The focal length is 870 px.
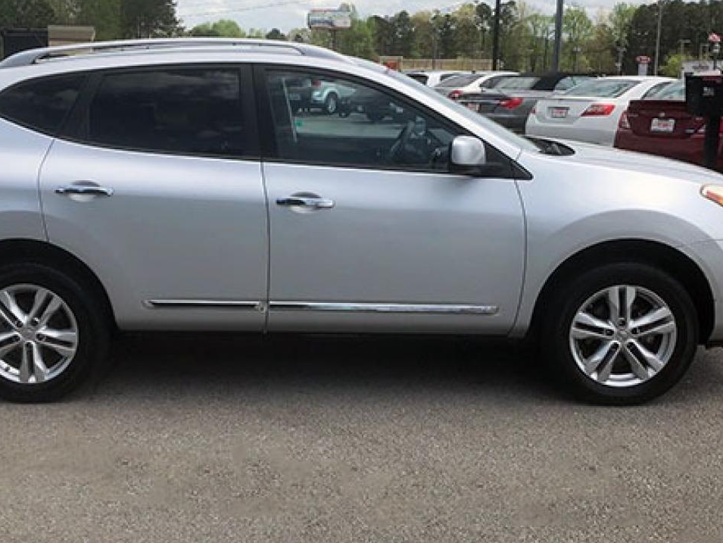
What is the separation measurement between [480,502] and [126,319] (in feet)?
6.41

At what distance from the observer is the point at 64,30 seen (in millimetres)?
33679

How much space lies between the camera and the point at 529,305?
437 centimetres

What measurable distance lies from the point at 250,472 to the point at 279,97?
1.84 metres

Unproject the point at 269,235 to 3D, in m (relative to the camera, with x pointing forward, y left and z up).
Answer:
(4.18, 0.45, 0.17)

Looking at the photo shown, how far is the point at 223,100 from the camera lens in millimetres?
4304

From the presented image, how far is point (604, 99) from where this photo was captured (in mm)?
13200

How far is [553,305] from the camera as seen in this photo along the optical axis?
437cm

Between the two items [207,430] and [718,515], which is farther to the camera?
[207,430]

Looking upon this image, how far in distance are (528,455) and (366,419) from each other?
2.63 ft

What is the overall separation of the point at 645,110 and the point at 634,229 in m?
7.39

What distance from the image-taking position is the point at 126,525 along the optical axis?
326 cm

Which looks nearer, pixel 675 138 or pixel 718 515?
pixel 718 515

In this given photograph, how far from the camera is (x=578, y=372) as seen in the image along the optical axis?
14.5ft

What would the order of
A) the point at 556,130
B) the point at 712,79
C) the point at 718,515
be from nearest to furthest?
the point at 718,515
the point at 712,79
the point at 556,130

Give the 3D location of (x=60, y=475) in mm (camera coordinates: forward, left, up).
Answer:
(3617, 1270, -861)

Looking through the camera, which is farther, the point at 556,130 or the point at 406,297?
the point at 556,130

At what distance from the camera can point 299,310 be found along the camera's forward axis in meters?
4.30

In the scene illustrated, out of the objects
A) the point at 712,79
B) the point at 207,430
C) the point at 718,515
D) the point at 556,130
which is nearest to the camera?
the point at 718,515

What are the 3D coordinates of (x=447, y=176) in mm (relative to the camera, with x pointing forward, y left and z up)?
(4264, -419, 464)

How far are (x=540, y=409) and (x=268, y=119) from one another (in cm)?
199

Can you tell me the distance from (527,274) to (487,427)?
0.76 meters

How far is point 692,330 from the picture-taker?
442cm
